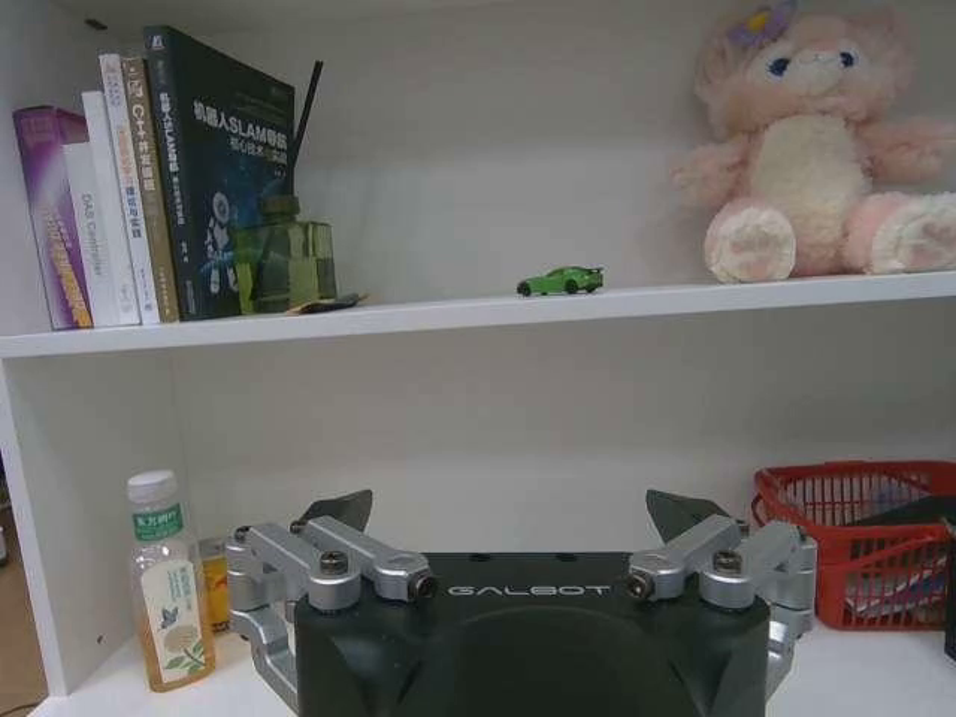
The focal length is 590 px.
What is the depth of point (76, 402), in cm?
59.1
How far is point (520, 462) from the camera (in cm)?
73.8
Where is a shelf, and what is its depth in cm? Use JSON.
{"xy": [450, 317], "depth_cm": 47.4}
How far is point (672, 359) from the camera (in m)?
0.703
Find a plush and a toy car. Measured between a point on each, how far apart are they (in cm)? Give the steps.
Plush: pixel (807, 157), depth ≈ 53.8 cm
Toy car: pixel (560, 283), depth ≈ 52.5 cm
Gap across the image ≈ 25.9 cm
Depth gap = 53.8 - 52.5 = 1.3 cm
Straight-line distance = √(gap across the image² + depth gap²) = √(25.9² + 1.3²) = 25.9 cm
